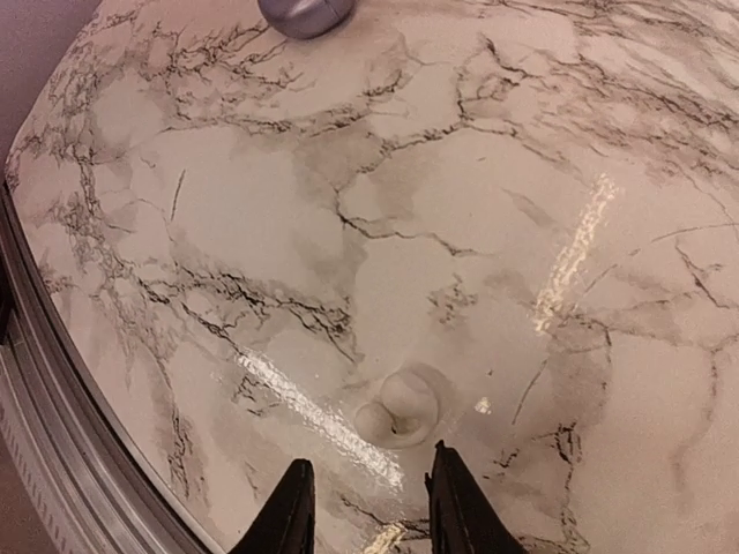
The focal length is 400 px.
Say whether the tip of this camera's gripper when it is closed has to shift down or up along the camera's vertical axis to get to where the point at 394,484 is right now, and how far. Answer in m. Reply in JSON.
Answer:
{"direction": "down", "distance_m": 0.020}

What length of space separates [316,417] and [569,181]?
4.85 inches

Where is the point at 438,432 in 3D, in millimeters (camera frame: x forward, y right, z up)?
(123, 26, -52)

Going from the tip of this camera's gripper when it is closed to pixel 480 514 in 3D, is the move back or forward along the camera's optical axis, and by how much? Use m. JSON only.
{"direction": "back", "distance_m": 0.029}

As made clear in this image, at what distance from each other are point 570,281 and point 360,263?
0.074 metres

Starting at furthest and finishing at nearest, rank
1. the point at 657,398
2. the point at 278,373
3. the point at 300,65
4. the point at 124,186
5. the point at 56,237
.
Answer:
the point at 56,237 > the point at 124,186 > the point at 300,65 > the point at 278,373 > the point at 657,398

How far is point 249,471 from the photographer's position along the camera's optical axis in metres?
0.145

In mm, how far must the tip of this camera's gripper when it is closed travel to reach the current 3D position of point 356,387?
45

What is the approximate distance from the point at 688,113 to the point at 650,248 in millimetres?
60

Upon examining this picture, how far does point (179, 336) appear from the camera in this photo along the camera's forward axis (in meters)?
0.173

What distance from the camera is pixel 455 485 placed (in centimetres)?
7.4

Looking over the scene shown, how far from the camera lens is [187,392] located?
6.48 inches

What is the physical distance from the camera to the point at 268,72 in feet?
0.614

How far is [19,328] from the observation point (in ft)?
0.834

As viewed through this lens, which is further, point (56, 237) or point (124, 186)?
point (56, 237)

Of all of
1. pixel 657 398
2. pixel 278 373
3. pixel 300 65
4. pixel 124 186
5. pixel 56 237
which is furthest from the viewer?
pixel 56 237

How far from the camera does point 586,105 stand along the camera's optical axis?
12.4 centimetres

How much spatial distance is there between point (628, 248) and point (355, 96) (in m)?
0.125

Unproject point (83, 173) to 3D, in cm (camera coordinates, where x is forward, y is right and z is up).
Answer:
(24.7, -21.0, 7.6)

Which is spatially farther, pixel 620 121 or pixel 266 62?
pixel 266 62

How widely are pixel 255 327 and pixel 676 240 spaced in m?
0.160

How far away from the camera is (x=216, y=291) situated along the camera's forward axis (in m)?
0.169

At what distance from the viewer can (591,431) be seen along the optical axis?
0.104 m

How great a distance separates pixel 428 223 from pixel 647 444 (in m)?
0.107

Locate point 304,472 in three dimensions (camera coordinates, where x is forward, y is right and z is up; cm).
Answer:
(8.1, -1.2, -4.4)

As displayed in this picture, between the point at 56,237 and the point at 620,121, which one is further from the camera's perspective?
the point at 56,237

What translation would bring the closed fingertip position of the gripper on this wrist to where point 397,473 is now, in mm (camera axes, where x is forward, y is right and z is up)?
(31, 12, -16)
